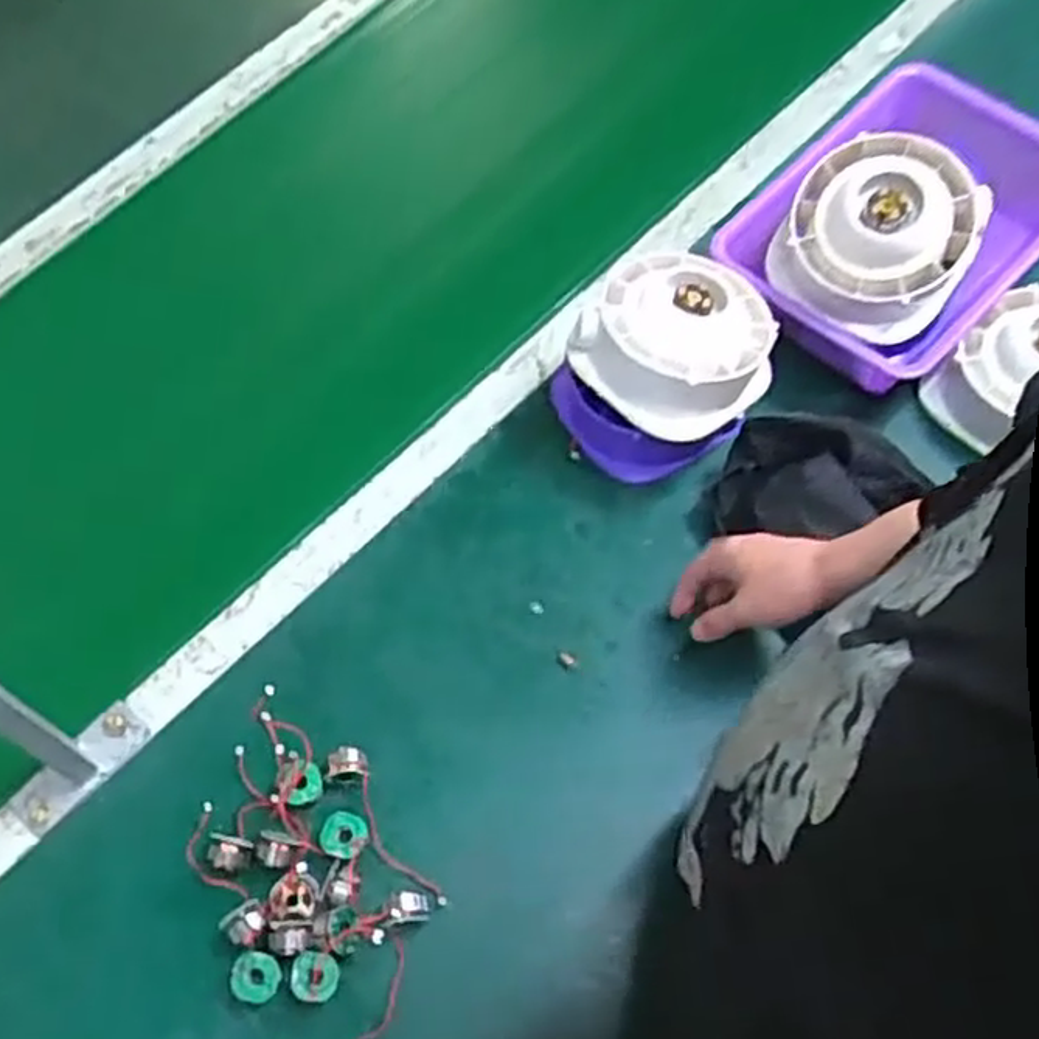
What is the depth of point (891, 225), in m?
0.76
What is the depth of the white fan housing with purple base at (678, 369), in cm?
80.9
